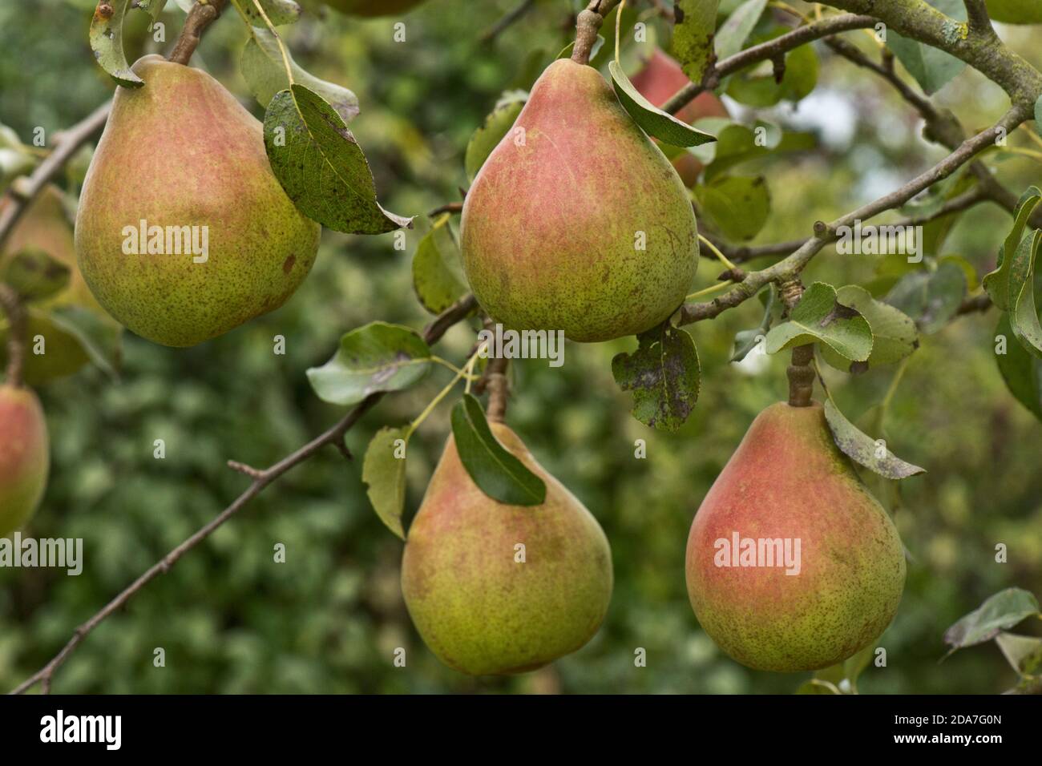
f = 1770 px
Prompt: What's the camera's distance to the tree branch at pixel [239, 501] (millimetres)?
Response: 707

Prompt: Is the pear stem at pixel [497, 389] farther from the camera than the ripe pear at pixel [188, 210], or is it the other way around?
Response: pear stem

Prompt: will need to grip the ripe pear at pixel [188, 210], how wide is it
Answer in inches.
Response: 3.8

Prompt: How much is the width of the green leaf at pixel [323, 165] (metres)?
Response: 0.029

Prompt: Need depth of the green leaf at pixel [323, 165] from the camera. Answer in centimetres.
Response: 59.1

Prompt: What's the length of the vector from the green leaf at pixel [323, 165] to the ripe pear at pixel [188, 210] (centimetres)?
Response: 4.7

